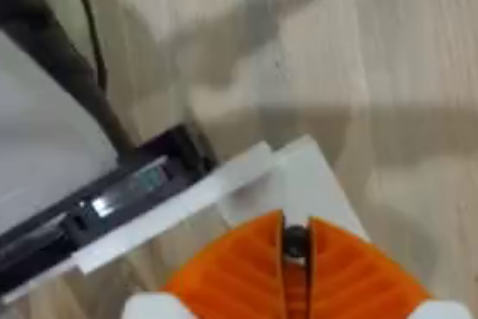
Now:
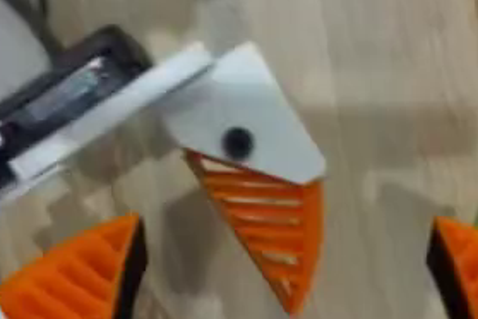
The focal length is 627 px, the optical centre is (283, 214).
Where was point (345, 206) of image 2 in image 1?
hidden
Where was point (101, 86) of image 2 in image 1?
[167, 185]
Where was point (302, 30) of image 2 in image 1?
[344, 88]
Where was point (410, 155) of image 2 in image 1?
[445, 217]
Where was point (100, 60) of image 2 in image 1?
[166, 158]
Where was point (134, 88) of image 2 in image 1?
[199, 188]
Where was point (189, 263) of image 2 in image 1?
hidden
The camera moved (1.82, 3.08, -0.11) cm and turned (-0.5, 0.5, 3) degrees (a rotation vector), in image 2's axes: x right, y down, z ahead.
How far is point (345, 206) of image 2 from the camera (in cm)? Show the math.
In image 1: hidden, so can't triangulate
Depth ≈ 40.4 cm
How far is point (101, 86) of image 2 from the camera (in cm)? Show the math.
In image 1: (167, 185)
Lens distortion: small
Without the rotation = (167, 185) rotated by (0.5, -0.5, -3) degrees = (160, 186)
Parallax in y = 186 - 86 = 100 px
Pixels from centre = 186 - 214 = -28 px
Depth = (focal length · move down - pixels from centre · move ahead) / parallax = (627 · 3.08 - (-28) · (-0.11)) / 100 = (1931.16 - 3.08) / 100 = 1928.08 / 100 = 19.3 cm
